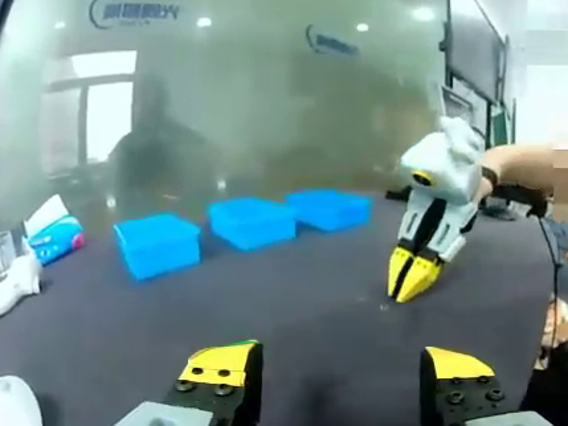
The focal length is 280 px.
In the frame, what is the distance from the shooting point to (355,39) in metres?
0.844

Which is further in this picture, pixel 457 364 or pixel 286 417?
pixel 286 417

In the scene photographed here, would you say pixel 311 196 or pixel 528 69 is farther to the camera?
pixel 528 69

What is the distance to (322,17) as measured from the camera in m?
0.753

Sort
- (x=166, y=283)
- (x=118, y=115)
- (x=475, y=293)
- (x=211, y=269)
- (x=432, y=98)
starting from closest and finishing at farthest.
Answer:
(x=475, y=293), (x=166, y=283), (x=211, y=269), (x=118, y=115), (x=432, y=98)

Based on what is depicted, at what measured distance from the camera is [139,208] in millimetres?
610

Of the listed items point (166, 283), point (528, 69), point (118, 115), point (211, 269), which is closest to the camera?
point (166, 283)

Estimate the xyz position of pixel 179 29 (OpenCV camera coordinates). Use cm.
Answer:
(-28.4, -44.5, 55.2)

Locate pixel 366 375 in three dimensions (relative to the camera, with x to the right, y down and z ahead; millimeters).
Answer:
(58, 124, 182)

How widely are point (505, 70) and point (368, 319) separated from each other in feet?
4.894

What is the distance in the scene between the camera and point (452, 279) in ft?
1.032

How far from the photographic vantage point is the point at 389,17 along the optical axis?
903mm

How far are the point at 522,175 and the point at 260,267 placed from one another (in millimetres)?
377

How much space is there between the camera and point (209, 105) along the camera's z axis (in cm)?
65.5

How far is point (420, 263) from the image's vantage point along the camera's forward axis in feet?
0.886

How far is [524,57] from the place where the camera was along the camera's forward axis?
132.5 cm

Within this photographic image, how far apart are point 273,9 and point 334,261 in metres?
0.722

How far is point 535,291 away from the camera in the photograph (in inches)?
9.69

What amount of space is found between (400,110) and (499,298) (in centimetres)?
100.1

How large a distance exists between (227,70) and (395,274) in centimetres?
63.2

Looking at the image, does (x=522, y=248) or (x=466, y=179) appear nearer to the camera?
(x=466, y=179)

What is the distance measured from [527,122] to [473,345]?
2.218 metres

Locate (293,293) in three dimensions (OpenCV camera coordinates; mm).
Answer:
(9, 92, 318)
